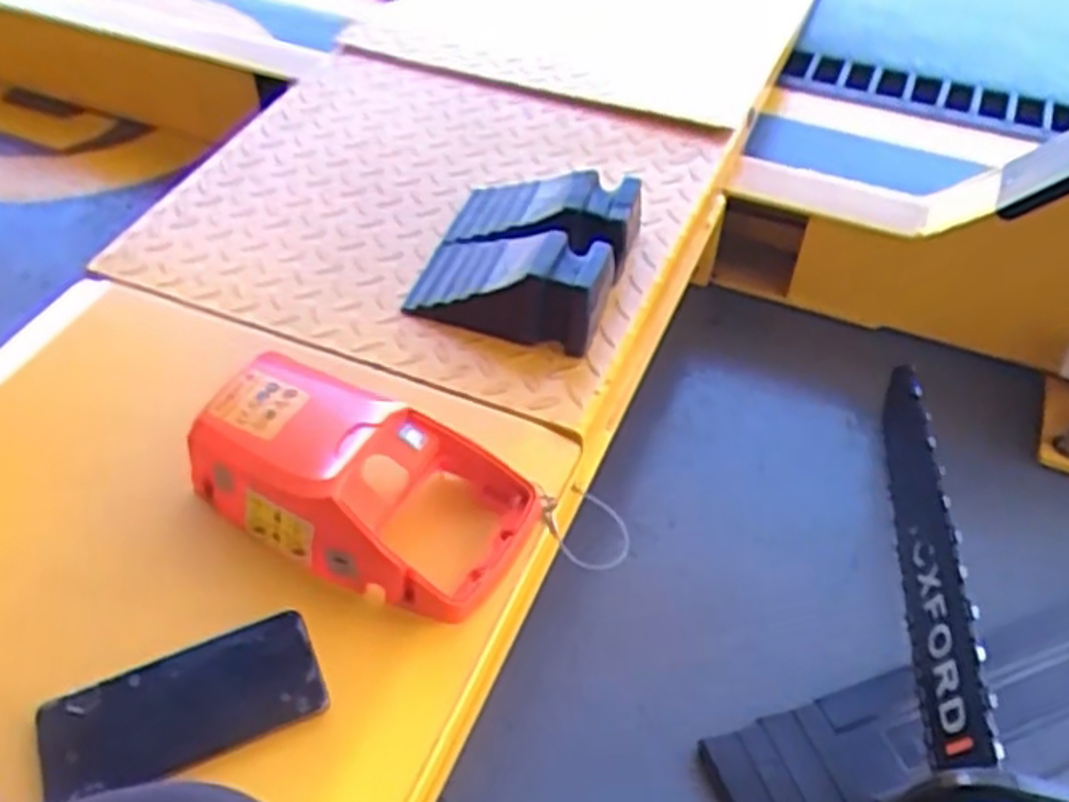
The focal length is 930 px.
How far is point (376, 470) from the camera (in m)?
0.637
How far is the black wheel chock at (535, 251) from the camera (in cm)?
86.0
